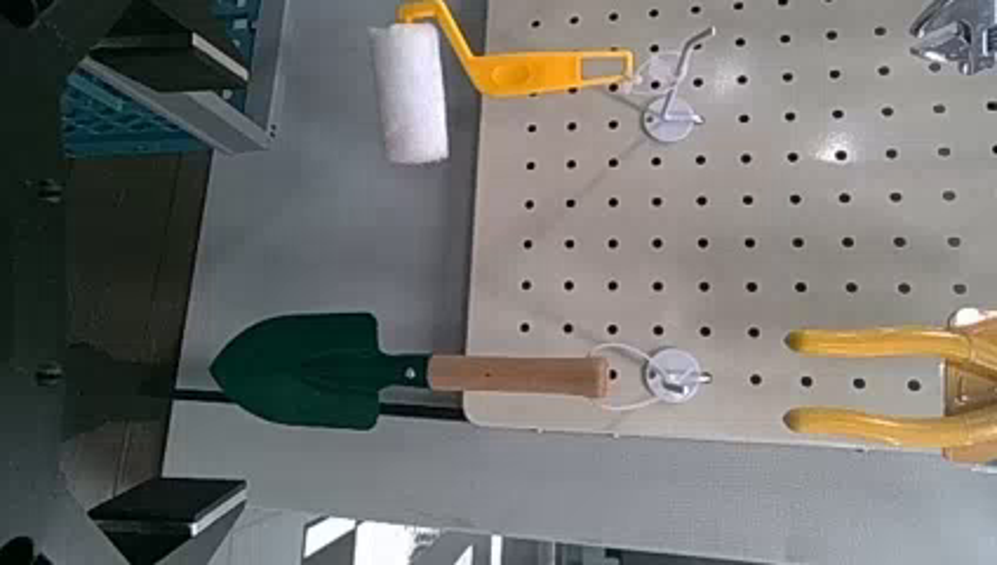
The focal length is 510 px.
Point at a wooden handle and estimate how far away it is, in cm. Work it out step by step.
Position in the image: (577, 377)
Edges: (428, 375), (607, 378)
Apparent size = sqrt((607 - 428)**2 + (378 - 375)**2) = 179 px
Actual size ~ 8.8 cm
Distance from the camera = focal length * actual size / apparent size = 510 * 8.8 / 179 = 25.1 cm
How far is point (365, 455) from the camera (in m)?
0.380
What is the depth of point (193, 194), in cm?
44.1
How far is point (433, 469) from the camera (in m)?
0.369
